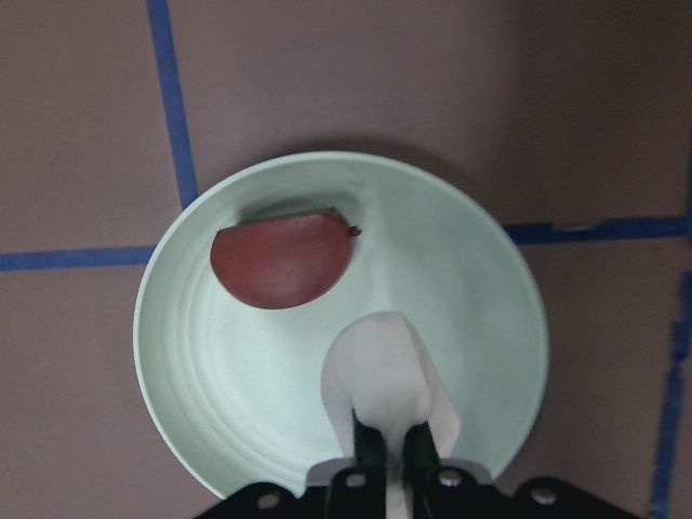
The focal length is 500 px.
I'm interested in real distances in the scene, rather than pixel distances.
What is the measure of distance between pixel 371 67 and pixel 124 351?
0.659 ft

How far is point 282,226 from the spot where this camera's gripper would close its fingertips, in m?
0.097

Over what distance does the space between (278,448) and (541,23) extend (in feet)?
0.810

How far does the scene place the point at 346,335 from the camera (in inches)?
7.17

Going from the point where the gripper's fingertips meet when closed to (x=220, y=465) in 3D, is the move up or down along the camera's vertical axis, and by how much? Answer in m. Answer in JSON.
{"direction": "down", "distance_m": 0.053}

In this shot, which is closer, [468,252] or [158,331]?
[468,252]

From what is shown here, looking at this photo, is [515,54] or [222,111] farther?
[222,111]

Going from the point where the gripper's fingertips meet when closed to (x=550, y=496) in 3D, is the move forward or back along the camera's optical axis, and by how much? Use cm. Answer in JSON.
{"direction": "back", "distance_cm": 5.6}

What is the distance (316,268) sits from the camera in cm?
21.3

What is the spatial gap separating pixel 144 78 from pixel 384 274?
14.8 centimetres

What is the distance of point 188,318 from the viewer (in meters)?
0.258

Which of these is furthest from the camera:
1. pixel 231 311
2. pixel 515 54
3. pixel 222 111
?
pixel 231 311

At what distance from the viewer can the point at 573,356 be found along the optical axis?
25.1 cm

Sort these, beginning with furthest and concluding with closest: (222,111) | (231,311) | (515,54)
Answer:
(231,311) > (222,111) > (515,54)

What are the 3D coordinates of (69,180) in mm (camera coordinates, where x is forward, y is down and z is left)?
(257, -42, 143)

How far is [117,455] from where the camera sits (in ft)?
0.985

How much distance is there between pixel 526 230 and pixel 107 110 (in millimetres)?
210

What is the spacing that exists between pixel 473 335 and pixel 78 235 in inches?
8.30

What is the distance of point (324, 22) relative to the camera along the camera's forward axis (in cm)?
22.2

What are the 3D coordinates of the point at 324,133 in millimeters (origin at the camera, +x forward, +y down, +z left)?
(236, -60, 11)

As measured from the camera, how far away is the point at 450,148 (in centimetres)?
23.1

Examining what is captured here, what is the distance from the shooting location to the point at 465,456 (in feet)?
0.850

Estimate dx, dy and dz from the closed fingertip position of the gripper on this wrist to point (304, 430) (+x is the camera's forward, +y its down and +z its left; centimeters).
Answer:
(11.5, 3.6, 3.7)

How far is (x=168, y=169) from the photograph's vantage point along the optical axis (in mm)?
249

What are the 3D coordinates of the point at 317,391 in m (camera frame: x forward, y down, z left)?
(0.269, 0.070, 0.017)

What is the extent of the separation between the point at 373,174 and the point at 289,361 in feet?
0.364

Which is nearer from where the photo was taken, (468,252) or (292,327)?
(468,252)
